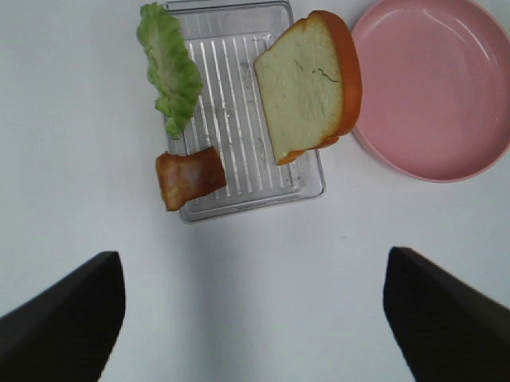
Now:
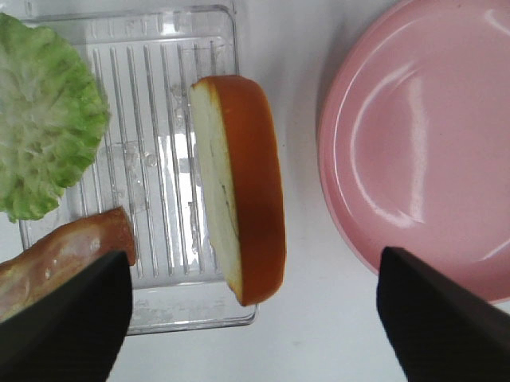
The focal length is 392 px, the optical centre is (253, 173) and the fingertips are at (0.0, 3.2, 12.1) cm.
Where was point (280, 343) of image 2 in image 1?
[331, 237]
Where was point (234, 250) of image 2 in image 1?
[333, 100]
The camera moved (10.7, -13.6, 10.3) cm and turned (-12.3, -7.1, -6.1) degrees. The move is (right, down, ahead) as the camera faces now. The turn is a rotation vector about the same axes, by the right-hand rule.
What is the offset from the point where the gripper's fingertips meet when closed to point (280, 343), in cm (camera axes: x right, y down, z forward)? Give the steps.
Same point in image 1: (331, 237)
Lens distortion: small
With the camera's turn undone = (331, 237) rotated by (12.3, 7.1, 6.1) degrees = (379, 164)
Disparity in y = 164 - 343 = -179 px
Pixels from centre = 164 - 173 = -9 px
Depth = (focal length * move down - pixels from centre * move ahead) / disparity = (392 * (-13.6) - (-9) * 10.3) / (-179) = (-5331.2 - (-92.7)) / (-179) = -5238.5 / (-179) = 29.3 cm
Right of the camera = (x - centre x) * depth / focal length = (280 - 253) * 29.3 / 392 = 2.0 cm
Down from the camera = (y - centre y) * depth / focal length = (343 - 173) * 29.3 / 392 = 12.7 cm
From the fingertips = (right, down, depth) - fingertips = (2.0, 12.7, 29.3) - (0.0, 3.2, 12.1) = (2.0, 9.5, 17.2) cm
Between the fingers? no
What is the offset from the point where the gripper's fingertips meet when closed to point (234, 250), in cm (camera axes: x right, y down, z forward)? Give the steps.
Same point in image 1: (333, 100)
Lens distortion: small
With the camera's turn undone = (333, 100) rotated by (12.3, 7.1, 6.1) degrees = (405, 16)
Disparity in y = 16 - 250 = -234 px
Pixels from centre = 16 - 173 = -157 px
Depth = (focal length * move down - pixels from centre * move ahead) / disparity = (392 * (-13.6) - (-157) * 10.3) / (-234) = (-5331.2 - (-1617.1)) / (-234) = -3714.1 / (-234) = 15.9 cm
Right of the camera = (x - centre x) * depth / focal length = (234 - 253) * 15.9 / 392 = -0.8 cm
Down from the camera = (y - centre y) * depth / focal length = (250 - 173) * 15.9 / 392 = 3.1 cm
From the fingertips = (right, down, depth) - fingertips = (-0.8, 3.1, 15.9) - (0.0, 3.2, 12.1) = (-0.8, -0.1, 3.8) cm
Between the fingers? no
